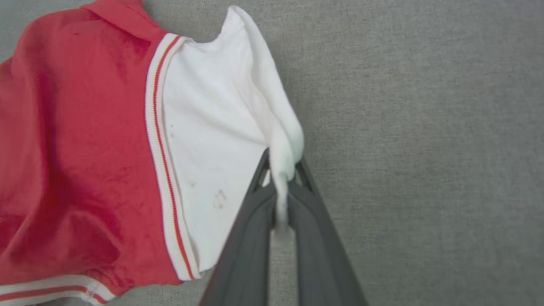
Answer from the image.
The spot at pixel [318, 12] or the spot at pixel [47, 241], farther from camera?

the spot at pixel [318, 12]

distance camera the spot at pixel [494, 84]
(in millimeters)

158 mm

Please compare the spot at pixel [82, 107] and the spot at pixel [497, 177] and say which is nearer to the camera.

the spot at pixel [497, 177]

